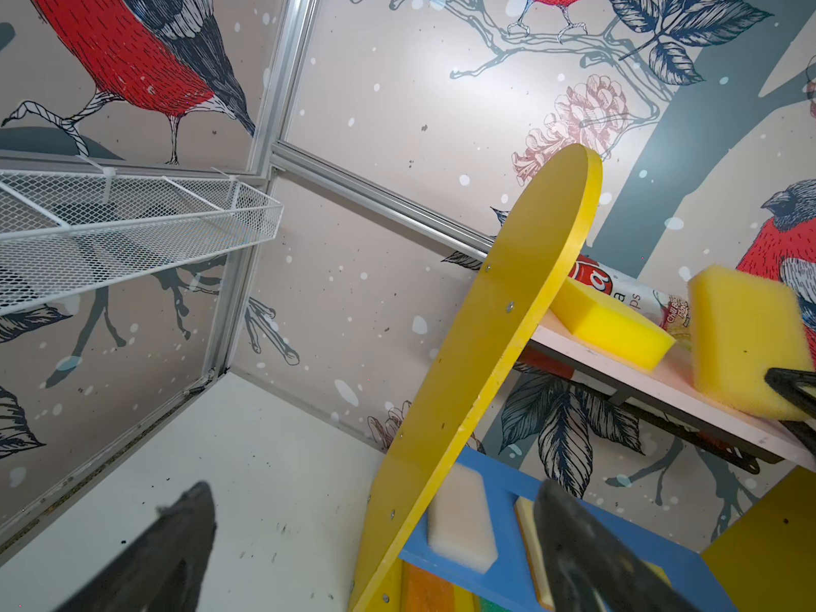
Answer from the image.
Which way do we move the blue board @ (505, 585) to line it up with the gripper, right or left in the photo? left
Does moving the gripper forward 20 cm result in the fingertips stopping short of the blue board @ (505, 585)? no
Along the horizontal axis, is the end effector right of the pale yellow sponge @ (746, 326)? no
Down or up — which way should the gripper shift in the frame to retreat from the blue board @ (505, 585)? up
For moving the blue board @ (505, 585) to the pale yellow sponge, state the direction in the image: up or down. up
